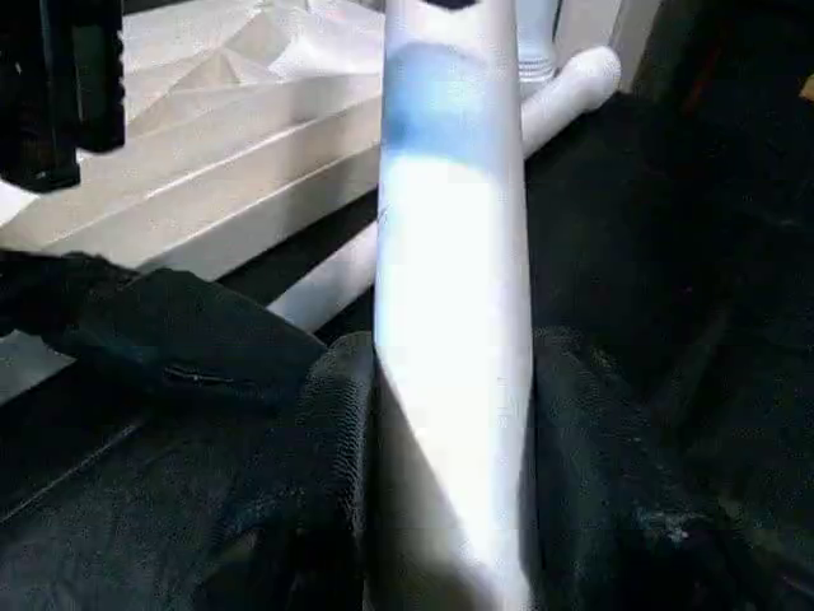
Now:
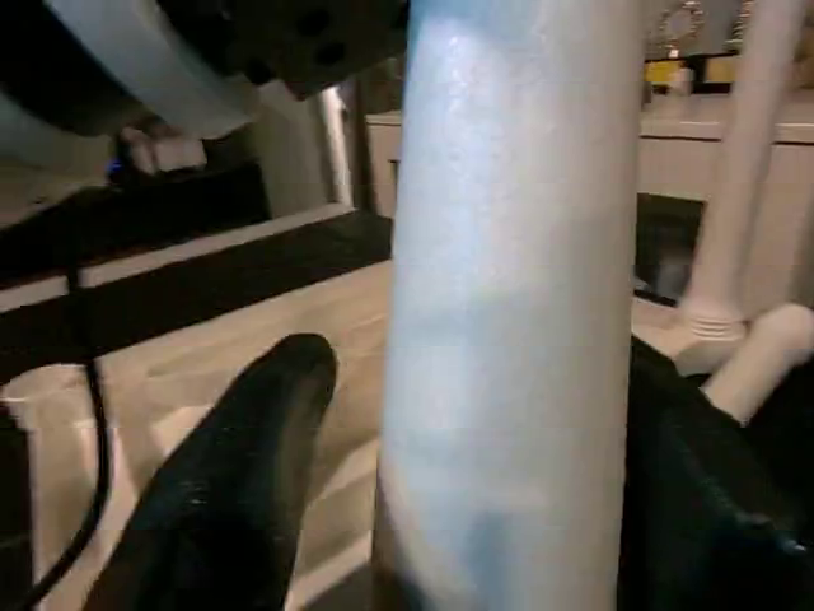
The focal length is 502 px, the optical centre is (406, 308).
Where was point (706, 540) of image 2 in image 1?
on the gripper
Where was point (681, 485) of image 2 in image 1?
on the gripper
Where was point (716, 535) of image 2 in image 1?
on the gripper
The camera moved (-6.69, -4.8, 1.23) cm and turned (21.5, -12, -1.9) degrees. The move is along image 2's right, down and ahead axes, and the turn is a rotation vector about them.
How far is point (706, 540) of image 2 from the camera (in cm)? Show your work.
Same point in image 1: it moves with the camera, so can't triangulate
Estimated depth ~ 6.3 cm
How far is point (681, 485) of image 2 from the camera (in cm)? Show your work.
Same point in image 1: it moves with the camera, so can't triangulate
Estimated depth ~ 6.7 cm
